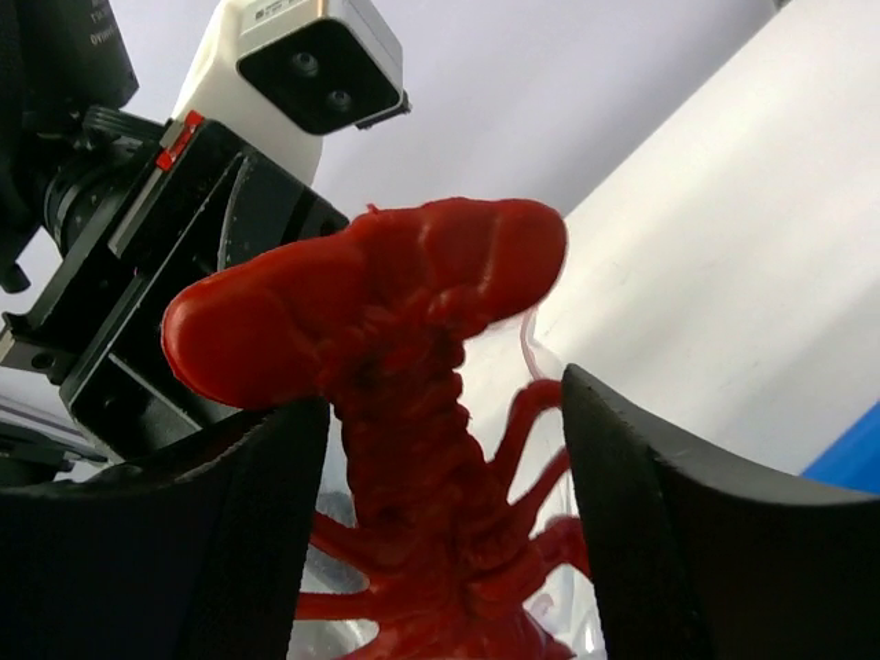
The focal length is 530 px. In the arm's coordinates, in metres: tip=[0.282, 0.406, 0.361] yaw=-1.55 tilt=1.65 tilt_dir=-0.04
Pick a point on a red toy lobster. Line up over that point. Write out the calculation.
Red toy lobster: pixel (400, 345)
Going straight down, the gripper lands at: (768, 635)
Offset right in the picture ≈ 0.010 m (measured in the arm's xy plane; from this camera angle, the point appears left of the landing spot)
Offset up in the picture ≈ -0.008 m (measured in the arm's xy plane; from this camera angle, the point appears above the landing spot)
Picture right, in the arm's axes = (cos(yaw), sin(yaw)) = (cos(-1.55), sin(-1.55)) = (0.021, -1.000)
Picture up, in the arm's axes = (-sin(yaw), cos(yaw)) = (1.000, 0.021)
Move = offset right × picture right + offset up × picture up = 0.010 × (0.021, -1.000) + (-0.008) × (1.000, 0.021) = (-0.008, -0.010) m
Target = tip + move = (0.282, 0.406) + (-0.008, -0.010) = (0.274, 0.396) m
Distance to move = √((-0.008)² + (-0.010)²) = 0.013 m
Lined up before moving (within 0.02 m)? 0.013 < 0.02, so yes
